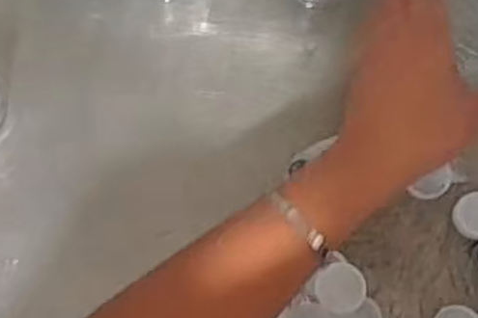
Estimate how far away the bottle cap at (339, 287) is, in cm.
49.1
